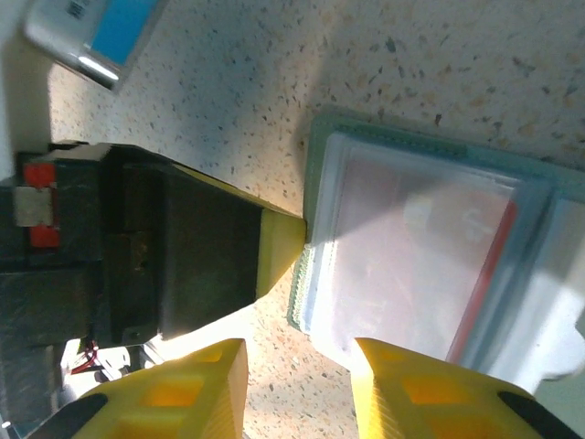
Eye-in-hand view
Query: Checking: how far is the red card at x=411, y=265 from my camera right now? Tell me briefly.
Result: Estimated at 12.3 centimeters.
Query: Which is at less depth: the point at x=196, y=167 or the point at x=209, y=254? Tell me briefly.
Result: The point at x=209, y=254 is closest.
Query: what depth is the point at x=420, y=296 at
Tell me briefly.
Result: Estimated at 12.4 centimeters.
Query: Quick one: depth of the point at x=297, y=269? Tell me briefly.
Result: Somewhere near 17.5 centimeters.
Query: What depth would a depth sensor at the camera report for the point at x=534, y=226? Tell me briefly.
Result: It's about 10.1 centimeters away.
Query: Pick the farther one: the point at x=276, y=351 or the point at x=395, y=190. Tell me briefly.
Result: The point at x=276, y=351 is more distant.
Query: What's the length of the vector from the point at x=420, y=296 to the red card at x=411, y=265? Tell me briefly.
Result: Just about 1.2 centimeters.
